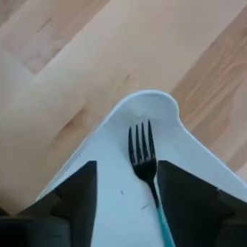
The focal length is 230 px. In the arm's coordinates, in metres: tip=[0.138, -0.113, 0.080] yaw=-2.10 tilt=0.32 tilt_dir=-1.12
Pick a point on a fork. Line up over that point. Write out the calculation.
Fork: at (146, 172)
Going straight down, the gripper lands at: (99, 144)
Error right in the image ~ 0.044 m
Error up in the image ~ -0.028 m
Image right, in the arm's axes = (cos(yaw), sin(yaw)) = (cos(-2.10), sin(-2.10)) = (-0.505, -0.863)
Image up, in the arm's axes = (-sin(yaw), cos(yaw)) = (0.863, -0.505)
Move = error right * image right + error up * image up = 0.044 * (-0.505, -0.863) + (-0.028) * (0.863, -0.505) = (-0.046, -0.024) m
Target = tip + move = (0.138, -0.113) + (-0.046, -0.024) = (0.092, -0.137) m
Length of the move = sqrt((-0.046)**2 + (-0.024)**2) = 0.052 m
Lined up before moving (within 0.02 m)? 0.052 >= 0.02, so no
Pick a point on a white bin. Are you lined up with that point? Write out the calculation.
White bin: at (189, 164)
Going straight down, the gripper lands at: (99, 144)
Error right in the image ~ 0.086 m
Error up in the image ~ -0.022 m
Image right, in the arm's axes = (cos(yaw), sin(yaw)) = (cos(-2.10), sin(-2.10)) = (-0.505, -0.863)
Image up, in the arm's axes = (-sin(yaw), cos(yaw)) = (0.863, -0.505)
Move = error right * image right + error up * image up = 0.086 * (-0.505, -0.863) + (-0.022) * (0.863, -0.505) = (-0.062, -0.063) m
Target = tip + move = (0.138, -0.113) + (-0.062, -0.063) = (0.076, -0.176) m
Length of the move = sqrt((-0.062)**2 + (-0.063)**2) = 0.088 m
Lined up (within 0.02 m)? 0.088 >= 0.02, so no
